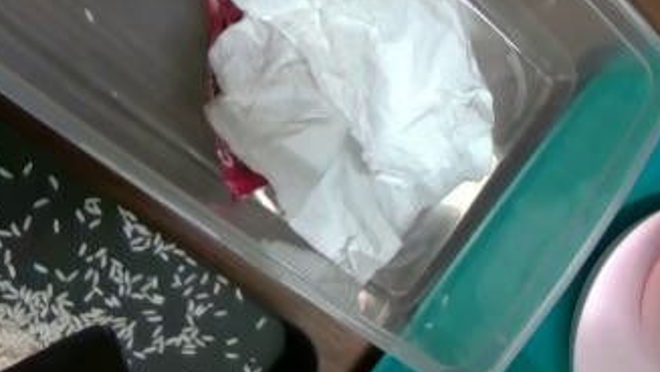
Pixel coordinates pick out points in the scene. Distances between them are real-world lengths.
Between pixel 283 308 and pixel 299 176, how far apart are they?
9.6 cm

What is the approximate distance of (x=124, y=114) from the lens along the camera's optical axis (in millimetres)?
335

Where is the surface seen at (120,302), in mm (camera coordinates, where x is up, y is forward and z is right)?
(-56, 348, -100)

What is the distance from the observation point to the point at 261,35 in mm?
291

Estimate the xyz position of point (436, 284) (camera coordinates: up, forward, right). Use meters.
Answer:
(-0.055, 0.369, 0.061)

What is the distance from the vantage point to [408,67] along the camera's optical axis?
320 mm

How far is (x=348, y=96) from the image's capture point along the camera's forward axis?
11.77 inches

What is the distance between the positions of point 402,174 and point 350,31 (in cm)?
8.0

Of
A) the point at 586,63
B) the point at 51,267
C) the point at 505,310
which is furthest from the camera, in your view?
the point at 586,63

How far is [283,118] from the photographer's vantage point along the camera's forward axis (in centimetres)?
29.7

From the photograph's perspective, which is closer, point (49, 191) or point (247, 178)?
point (247, 178)

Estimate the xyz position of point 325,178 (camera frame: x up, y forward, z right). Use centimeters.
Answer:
(0.4, 33.6, -0.1)

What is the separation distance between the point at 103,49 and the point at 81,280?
11.1 centimetres

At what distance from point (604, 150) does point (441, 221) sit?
0.100 metres

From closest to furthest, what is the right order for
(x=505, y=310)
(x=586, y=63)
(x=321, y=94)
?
(x=321, y=94), (x=505, y=310), (x=586, y=63)

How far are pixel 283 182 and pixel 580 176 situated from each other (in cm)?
15.5

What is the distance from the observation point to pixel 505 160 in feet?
1.218

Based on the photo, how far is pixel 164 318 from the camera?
354 mm

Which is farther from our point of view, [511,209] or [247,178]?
[511,209]

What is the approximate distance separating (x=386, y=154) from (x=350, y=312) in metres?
0.096

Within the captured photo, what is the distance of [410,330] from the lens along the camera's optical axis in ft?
1.211

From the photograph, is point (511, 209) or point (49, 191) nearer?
point (49, 191)

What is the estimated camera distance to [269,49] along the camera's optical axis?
0.293 meters
